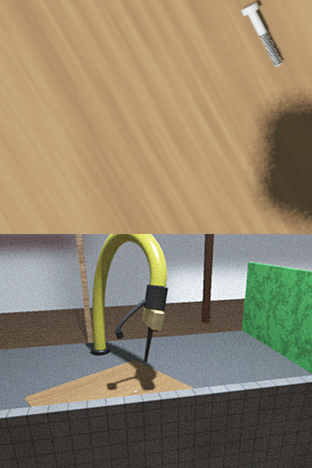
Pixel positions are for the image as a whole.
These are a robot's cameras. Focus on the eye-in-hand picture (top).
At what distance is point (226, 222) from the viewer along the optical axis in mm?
226

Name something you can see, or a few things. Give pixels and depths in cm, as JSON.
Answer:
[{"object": "bolt", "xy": [262, 31], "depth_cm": 19.6}]

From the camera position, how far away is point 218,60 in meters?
0.206

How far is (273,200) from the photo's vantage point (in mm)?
219

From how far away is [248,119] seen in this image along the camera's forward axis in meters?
0.211

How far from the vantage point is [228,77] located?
0.208m
